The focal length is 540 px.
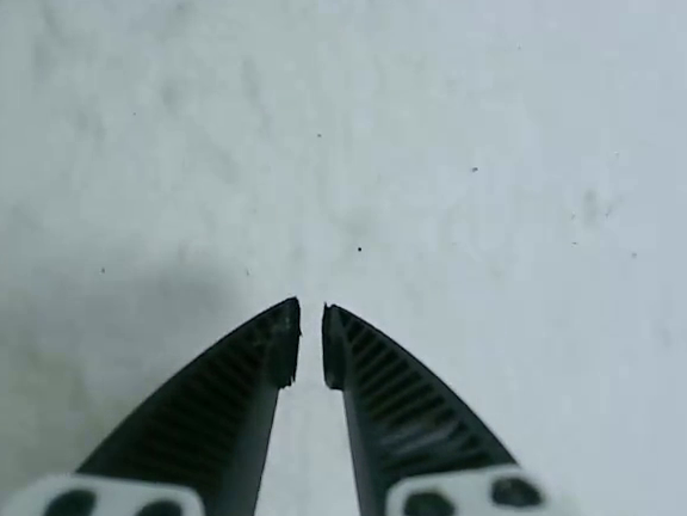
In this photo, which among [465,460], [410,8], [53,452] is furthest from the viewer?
[410,8]

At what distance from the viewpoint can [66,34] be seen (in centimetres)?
15.3

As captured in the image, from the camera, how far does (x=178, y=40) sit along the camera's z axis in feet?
0.541

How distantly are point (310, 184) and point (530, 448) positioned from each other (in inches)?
4.63

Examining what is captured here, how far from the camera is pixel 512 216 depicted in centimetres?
20.2

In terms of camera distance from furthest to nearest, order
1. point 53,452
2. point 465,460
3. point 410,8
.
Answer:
1. point 410,8
2. point 53,452
3. point 465,460

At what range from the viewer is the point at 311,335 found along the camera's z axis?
16.4 cm

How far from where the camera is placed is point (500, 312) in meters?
0.189

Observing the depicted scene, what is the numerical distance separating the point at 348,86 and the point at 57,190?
9.7 cm

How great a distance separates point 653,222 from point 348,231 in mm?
142

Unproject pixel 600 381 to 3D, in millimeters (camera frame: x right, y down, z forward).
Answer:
(97, 47, 204)

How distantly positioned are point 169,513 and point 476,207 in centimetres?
15.2

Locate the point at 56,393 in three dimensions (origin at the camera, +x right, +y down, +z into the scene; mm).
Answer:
(-73, 34, 136)

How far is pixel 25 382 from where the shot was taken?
0.441 feet

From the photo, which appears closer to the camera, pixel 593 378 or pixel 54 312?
pixel 54 312

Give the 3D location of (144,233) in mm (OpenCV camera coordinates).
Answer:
(-56, -7, 152)

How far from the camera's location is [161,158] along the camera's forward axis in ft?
0.515

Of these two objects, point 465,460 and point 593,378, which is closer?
point 465,460

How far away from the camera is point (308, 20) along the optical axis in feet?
0.602

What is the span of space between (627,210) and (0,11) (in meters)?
0.232

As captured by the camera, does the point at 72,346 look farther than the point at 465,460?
Yes

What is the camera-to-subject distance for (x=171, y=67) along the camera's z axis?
16.3 cm

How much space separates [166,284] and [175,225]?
0.057 feet
